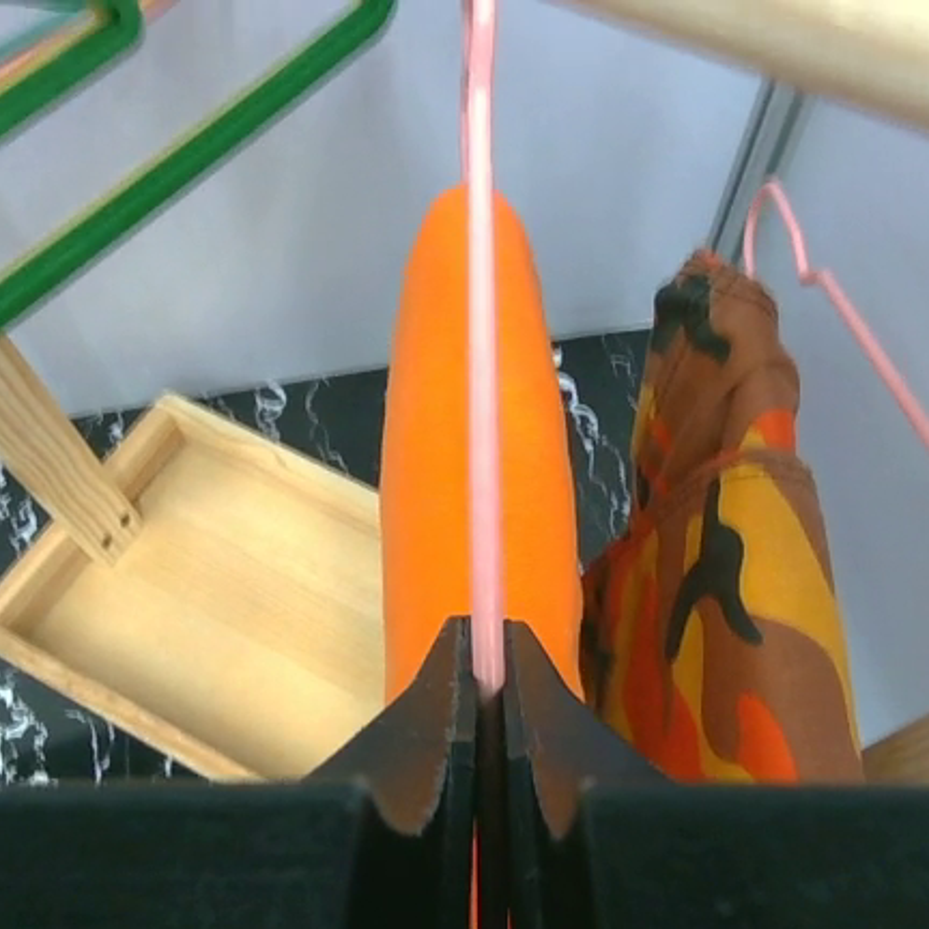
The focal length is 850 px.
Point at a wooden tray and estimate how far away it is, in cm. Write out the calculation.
Pixel: (224, 644)
Endpoints: (132, 734), (294, 455)
Apparent span = √((294 − 132)² + (734 − 455)²) = 323 px
True span ≈ 23.6 cm
Distance = focal length × true span ÷ apparent span = 850 × 23.6 ÷ 323 = 62.1 cm
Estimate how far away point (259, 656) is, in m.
0.636
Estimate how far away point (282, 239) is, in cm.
61.6
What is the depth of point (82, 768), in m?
0.601
